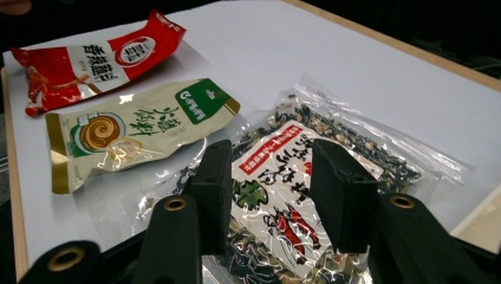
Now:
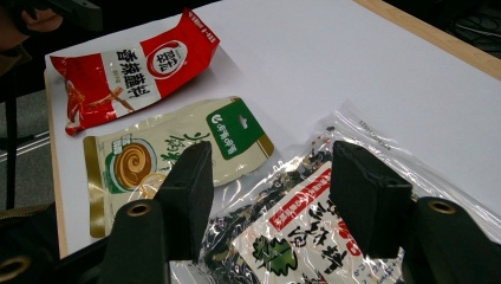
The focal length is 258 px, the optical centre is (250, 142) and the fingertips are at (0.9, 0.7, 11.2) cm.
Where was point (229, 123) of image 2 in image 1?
[197, 97]
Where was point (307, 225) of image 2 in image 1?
[275, 167]
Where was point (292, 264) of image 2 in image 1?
[263, 199]
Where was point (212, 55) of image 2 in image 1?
[178, 41]
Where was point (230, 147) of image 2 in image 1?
[198, 115]
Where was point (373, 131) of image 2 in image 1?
[329, 98]
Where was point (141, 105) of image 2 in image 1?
[108, 88]
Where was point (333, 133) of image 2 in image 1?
[294, 99]
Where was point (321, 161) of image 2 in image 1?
[285, 120]
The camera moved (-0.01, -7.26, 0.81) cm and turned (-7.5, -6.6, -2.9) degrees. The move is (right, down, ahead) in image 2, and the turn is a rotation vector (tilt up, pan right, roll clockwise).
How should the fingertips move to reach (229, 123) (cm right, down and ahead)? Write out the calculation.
In image 1: (197, 97)
Lens distortion: small
Corrected for the turn = (197, 97) rotated by (7.5, 6.6, 2.9) degrees = (229, 60)
Disparity in y = 60 − 123 = -63 px
Pixels from centre = 60 − 142 = -82 px
Depth = (focal length × move down − pixels from centre × move ahead) / disparity = (258 × (-7.26) − (-82) × 0.81) / (-63) = (-1873.08 − (-66.42)) / (-63) = -1806.66 / (-63) = 28.7 cm
Right of the camera = (x − centre x) × depth / focal length = (229 − 250) × 28.7 / 258 = -2.3 cm
Down from the camera = (y − centre y) × depth / focal length = (123 − 142) × 28.7 / 258 = -2.1 cm
Offset = (right, down, depth) − fingertips = (-2.3, -2.1, 28.7) − (0.9, 0.7, 11.2) = (-3.2, -2.8, 17.5) cm
Is that point where the fingertips would close? no
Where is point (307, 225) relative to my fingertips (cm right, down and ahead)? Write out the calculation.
In image 1: (275, 167)
Lens distortion: small
Corrected for the turn = (275, 167) rotated by (7.5, 6.6, 2.9) degrees = (305, 135)
Disparity in y = 135 − 225 = -90 px
Pixels from centre = 135 − 142 = -7 px
Depth = (focal length × move down − pixels from centre × move ahead) / disparity = (258 × (-7.26) − (-7) × 0.81) / (-90) = (-1873.08 − (-5.67)) / (-90) = -1867.41 / (-90) = 20.7 cm
Right of the camera = (x − centre x) × depth / focal length = (307 − 250) × 20.7 / 258 = 4.6 cm
Down from the camera = (y − centre y) × depth / focal length = (225 − 142) × 20.7 / 258 = 6.7 cm
Offset = (right, down, depth) − fingertips = (4.6, 6.7, 20.7) − (0.9, 0.7, 11.2) = (3.7, 6.0, 9.5) cm
Is that point where the fingertips would close? no
